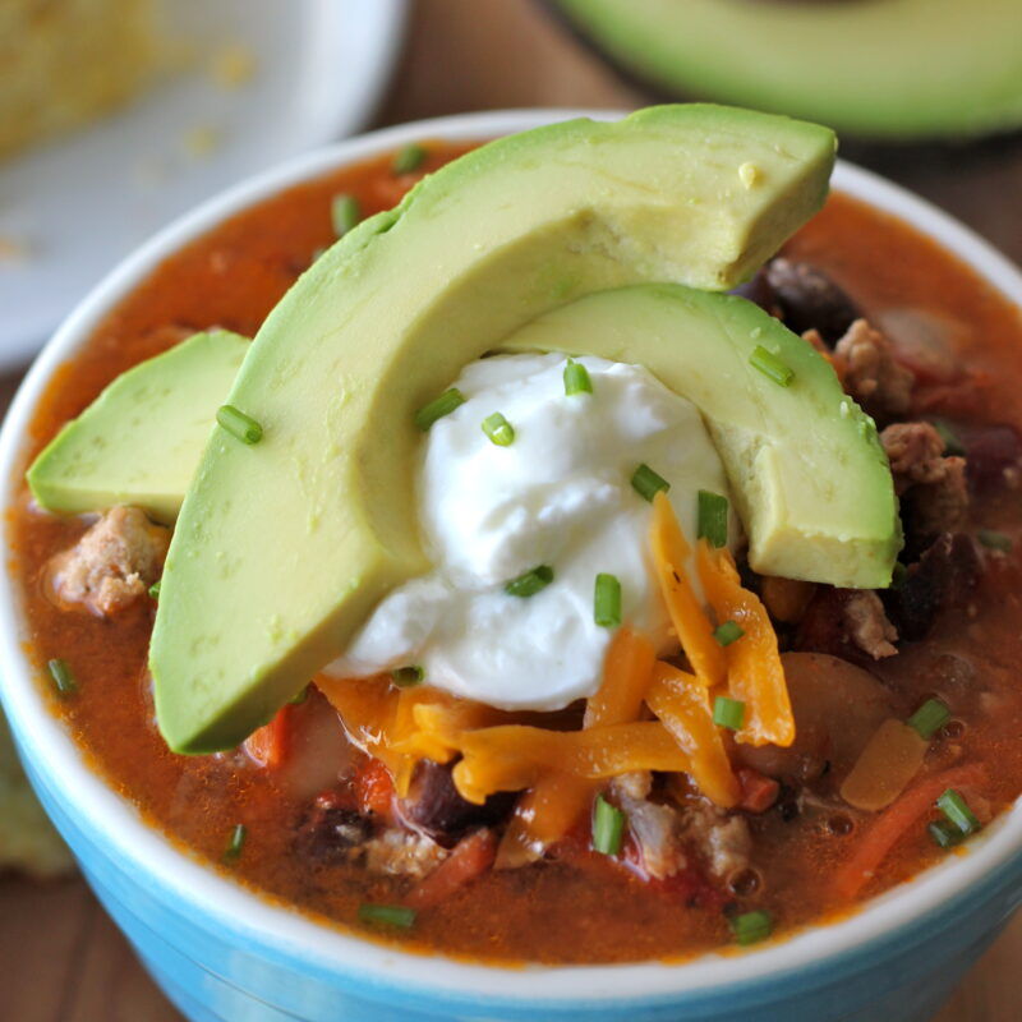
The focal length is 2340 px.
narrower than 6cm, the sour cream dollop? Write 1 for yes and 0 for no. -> 1
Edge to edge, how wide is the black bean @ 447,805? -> 0.9cm
